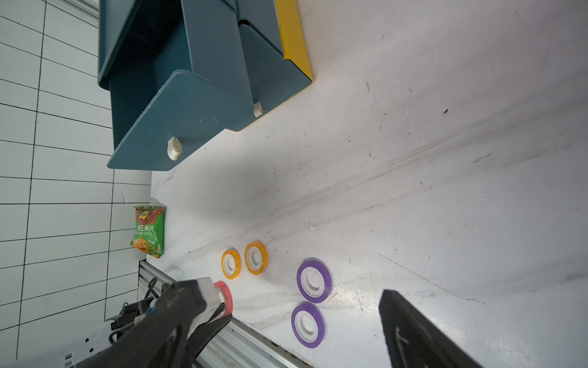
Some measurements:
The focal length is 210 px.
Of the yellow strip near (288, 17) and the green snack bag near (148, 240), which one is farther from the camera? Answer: green snack bag
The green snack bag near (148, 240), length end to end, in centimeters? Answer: 13.3
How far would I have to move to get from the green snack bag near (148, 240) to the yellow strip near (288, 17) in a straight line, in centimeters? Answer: 64.0
